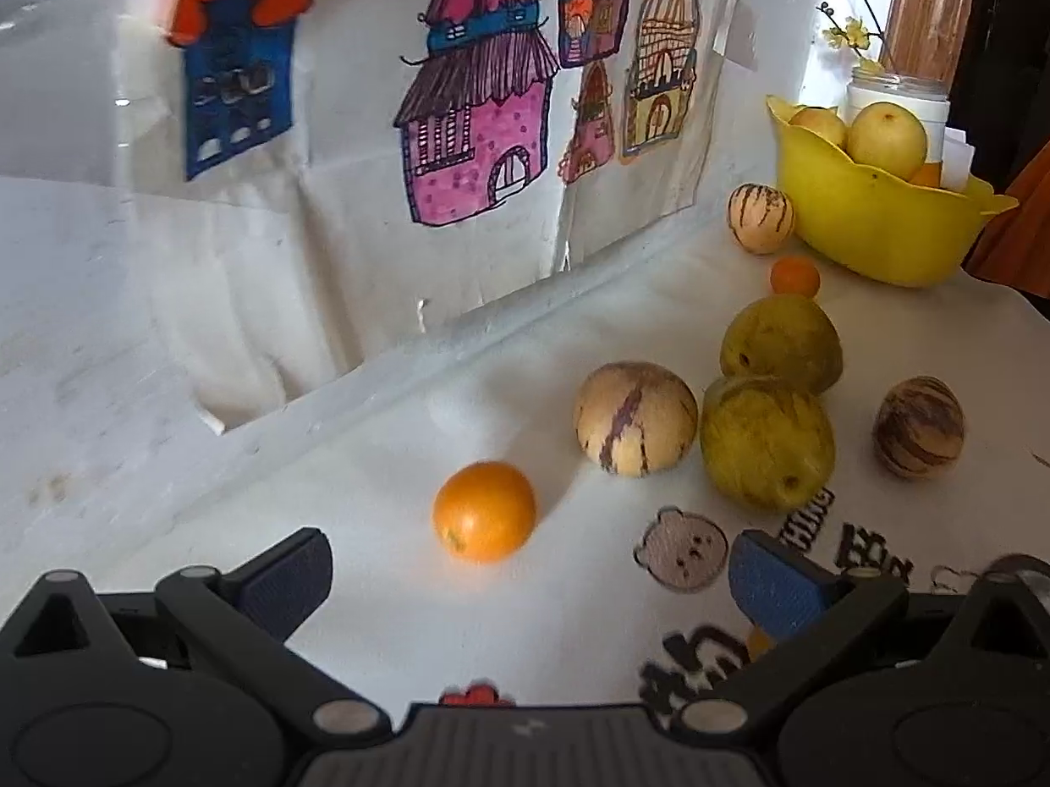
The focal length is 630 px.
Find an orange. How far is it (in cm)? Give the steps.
Position in the image: (484, 512)
Endpoints: (440, 539), (530, 485)
Span in pixels = √((530 - 440)² + (539 - 485)²) = 105 px
Physical span ≈ 3.4 cm
Depth = focal length × physical span / span in pixels = 630 × 3.4 / 105 = 20.4 cm
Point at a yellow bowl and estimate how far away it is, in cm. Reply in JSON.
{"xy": [898, 233], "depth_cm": 37.9}
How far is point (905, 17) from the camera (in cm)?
42.8
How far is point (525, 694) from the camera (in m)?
0.17
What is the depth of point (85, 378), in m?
0.15
